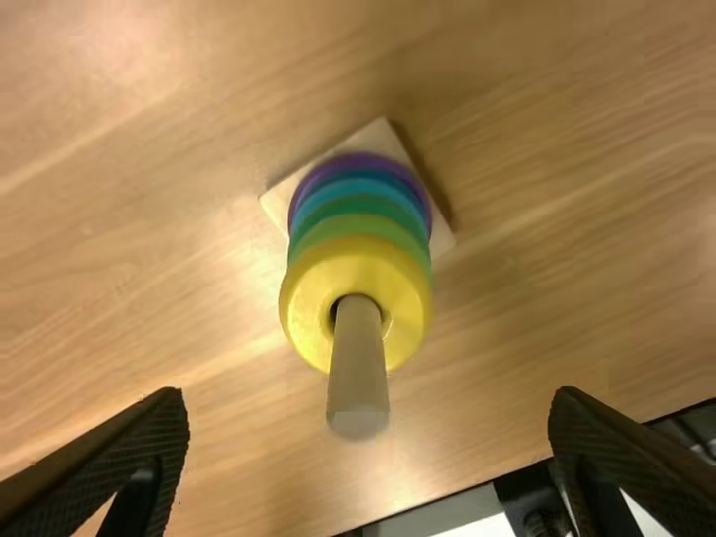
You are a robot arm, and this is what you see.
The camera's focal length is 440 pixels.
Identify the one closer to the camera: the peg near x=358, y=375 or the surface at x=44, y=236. The peg near x=358, y=375 is closer to the camera.
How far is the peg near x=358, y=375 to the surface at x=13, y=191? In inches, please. Straight line: 10.9 in.
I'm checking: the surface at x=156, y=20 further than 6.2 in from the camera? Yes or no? yes
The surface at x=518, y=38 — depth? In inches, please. Looks like 9.3 in.
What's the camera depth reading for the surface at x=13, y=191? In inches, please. The depth is 10.4 in.
